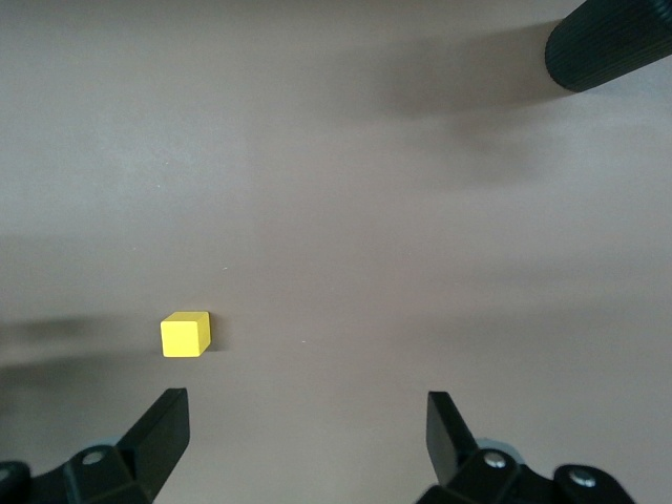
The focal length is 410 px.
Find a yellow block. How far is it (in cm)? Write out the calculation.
Position in the image: (186, 334)
Endpoints: (161, 334), (211, 334)
Span in the image = 211 - 161 = 50 px
Physical span ≈ 6.8 cm
Distance from the camera = focal length × physical span / span in the image = 410 × 6.8 / 50 = 55.8 cm
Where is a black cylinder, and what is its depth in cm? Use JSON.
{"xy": [614, 43], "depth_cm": 39.0}
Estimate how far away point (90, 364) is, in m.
0.594
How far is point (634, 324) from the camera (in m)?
0.574
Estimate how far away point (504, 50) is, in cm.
52.5
